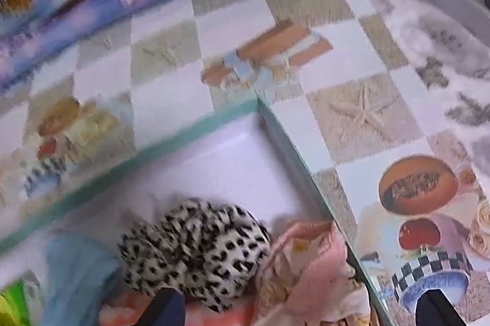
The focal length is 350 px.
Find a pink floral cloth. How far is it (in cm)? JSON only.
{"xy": [319, 308], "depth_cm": 15.5}
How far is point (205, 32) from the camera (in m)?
0.271
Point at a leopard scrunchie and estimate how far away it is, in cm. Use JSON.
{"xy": [195, 246], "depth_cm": 17.3}
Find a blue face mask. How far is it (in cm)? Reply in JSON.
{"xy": [71, 291], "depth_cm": 17.3}
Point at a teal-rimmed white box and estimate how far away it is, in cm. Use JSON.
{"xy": [201, 133], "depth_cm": 21.3}
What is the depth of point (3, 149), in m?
0.260
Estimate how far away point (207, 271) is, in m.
0.152
